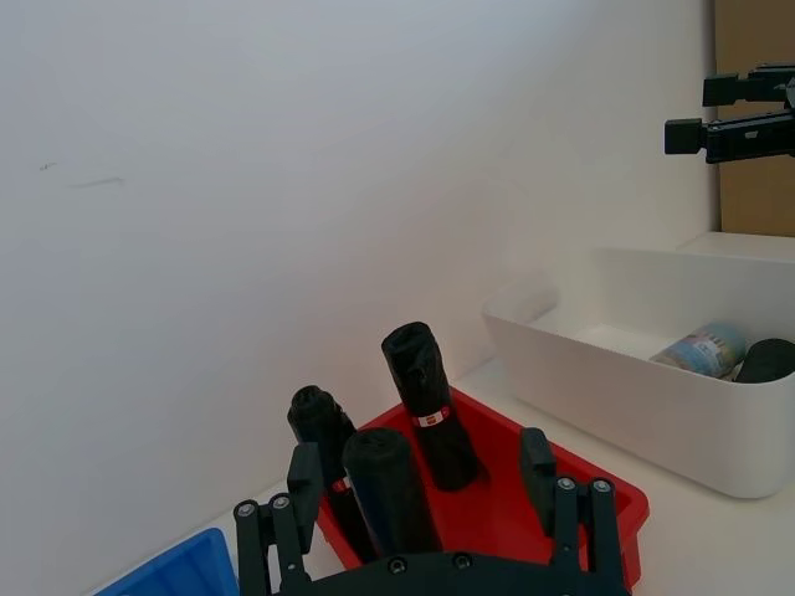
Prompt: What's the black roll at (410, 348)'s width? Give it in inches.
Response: 1.5

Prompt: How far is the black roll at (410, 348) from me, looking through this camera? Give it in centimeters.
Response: 39.4

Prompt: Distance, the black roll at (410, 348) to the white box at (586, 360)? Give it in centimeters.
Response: 15.0

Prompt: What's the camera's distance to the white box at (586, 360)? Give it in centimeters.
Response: 41.0

